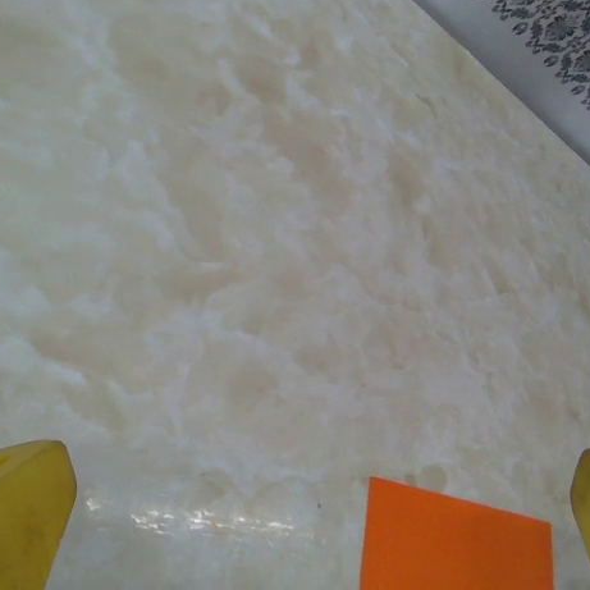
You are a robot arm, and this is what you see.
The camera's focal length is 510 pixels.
[request] Would the gripper have to move left or right to meet the sheet at column 454, row 544?
[reply] Right
